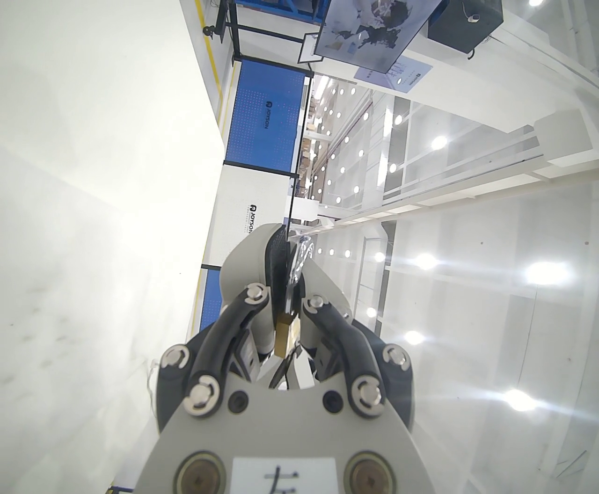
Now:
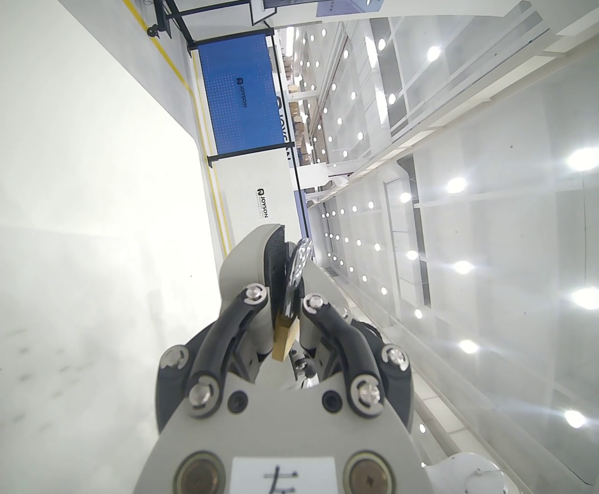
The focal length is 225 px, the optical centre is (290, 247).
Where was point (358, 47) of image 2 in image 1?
[378, 115]
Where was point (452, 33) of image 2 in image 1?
[460, 132]
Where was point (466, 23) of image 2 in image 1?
[474, 127]
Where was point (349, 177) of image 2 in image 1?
[335, 222]
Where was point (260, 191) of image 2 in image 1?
[252, 207]
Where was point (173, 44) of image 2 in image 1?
[221, 48]
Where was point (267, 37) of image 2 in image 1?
[306, 78]
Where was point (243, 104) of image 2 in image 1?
[265, 125]
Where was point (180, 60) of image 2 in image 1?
[222, 64]
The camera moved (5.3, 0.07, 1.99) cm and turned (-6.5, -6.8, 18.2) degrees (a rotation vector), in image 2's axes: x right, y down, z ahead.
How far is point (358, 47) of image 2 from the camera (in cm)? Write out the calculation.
Same point in image 1: (378, 115)
Lens distortion: too large to triangulate
Depth by eye ~ 841.7 cm
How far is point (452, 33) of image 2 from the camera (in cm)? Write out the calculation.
Same point in image 1: (460, 132)
Lens distortion: too large to triangulate
Depth by eye ~ 506.2 cm
